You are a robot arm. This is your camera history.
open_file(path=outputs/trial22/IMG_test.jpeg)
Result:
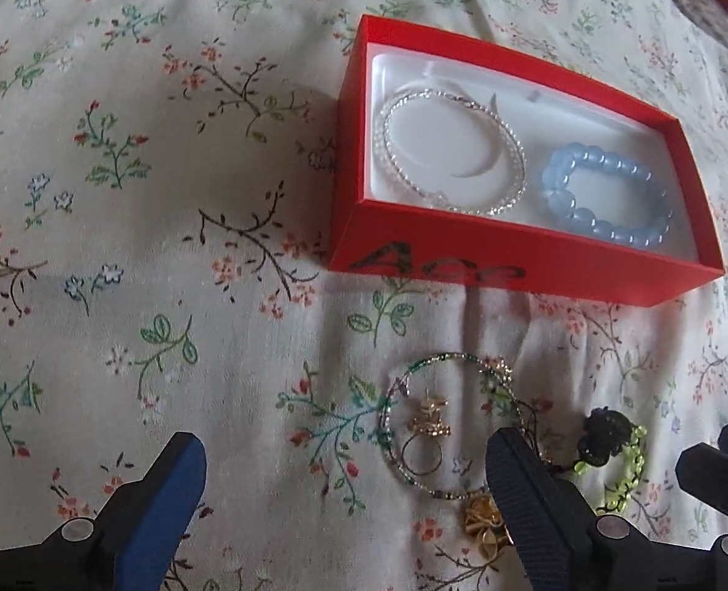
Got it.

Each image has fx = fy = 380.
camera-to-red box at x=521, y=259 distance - 6.4 inches.
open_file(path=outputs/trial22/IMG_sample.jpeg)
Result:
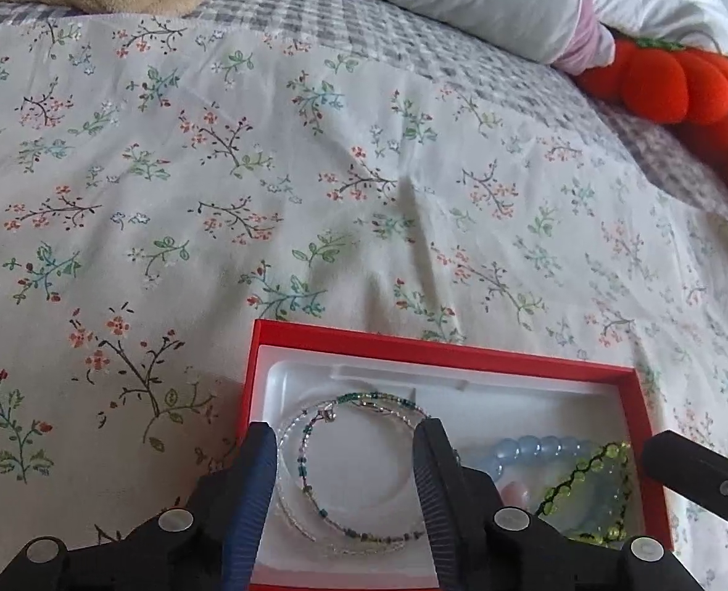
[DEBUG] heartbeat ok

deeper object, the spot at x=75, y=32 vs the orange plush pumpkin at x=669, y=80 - The orange plush pumpkin at x=669, y=80.
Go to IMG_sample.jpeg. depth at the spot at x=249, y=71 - 12.9 inches.
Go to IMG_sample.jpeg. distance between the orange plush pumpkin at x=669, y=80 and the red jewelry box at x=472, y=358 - 28.1 inches.
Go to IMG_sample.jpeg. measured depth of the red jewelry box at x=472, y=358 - 6.9 inches.
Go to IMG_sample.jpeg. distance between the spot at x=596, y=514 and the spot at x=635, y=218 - 13.8 inches.
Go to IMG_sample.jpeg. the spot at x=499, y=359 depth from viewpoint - 7.0 inches.
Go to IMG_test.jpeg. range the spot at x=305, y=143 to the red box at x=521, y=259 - 4.1 inches.
